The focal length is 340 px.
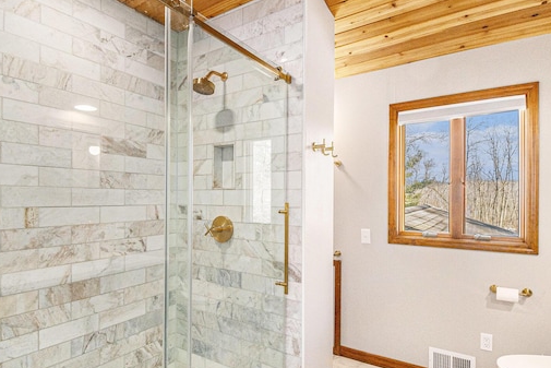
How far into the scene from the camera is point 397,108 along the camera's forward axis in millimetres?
2644

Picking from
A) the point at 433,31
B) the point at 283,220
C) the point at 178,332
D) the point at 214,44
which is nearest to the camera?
the point at 178,332

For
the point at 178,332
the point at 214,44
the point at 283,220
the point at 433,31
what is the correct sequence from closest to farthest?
the point at 178,332 < the point at 214,44 < the point at 283,220 < the point at 433,31

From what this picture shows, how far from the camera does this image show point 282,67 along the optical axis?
6.13ft

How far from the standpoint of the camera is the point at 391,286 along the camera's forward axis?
2577mm

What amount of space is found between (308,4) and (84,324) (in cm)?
205

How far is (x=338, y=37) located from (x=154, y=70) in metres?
1.25

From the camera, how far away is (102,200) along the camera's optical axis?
72.7 inches

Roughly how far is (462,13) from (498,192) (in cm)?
122

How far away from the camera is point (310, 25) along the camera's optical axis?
5.96ft

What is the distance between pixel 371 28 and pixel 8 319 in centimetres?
255

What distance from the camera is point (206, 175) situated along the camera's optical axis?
140 cm

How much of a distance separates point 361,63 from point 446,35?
0.63 meters

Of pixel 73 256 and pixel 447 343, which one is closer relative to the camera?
pixel 73 256

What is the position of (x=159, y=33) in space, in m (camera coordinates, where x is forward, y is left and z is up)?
(1.51, 0.51, 0.66)

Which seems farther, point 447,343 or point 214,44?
point 447,343

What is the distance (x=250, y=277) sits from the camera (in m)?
1.68

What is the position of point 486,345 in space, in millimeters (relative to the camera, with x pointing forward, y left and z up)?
(2219, -1442, -1107)

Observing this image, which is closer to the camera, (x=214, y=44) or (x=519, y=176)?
(x=214, y=44)

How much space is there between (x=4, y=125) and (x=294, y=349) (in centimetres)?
175

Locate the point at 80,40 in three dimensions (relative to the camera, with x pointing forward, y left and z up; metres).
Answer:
(1.77, 1.00, 0.73)

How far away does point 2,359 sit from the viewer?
149 centimetres

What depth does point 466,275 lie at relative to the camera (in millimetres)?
2318
